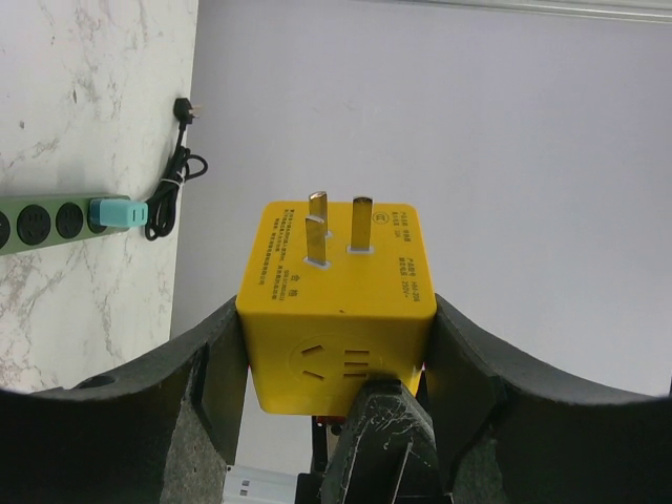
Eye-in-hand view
1. The plug @ <337, 301> — how wide is it in reality? Roughly is fine. Spell it out.
Six centimetres.
2. Work out how far the green socket strip @ <34, 221> is from the plug @ <337, 301>. Roughly is fine. Spell it out.
Thirty-seven centimetres.
3. How far into the scene is the green socket strip @ <34, 221>, counting from the camera? Roughly is fine. Spell it out.
Thirty-seven centimetres.
4. Which is the more faraway one, the white power strip @ <248, 485> or the plug @ <337, 301>?
The white power strip.
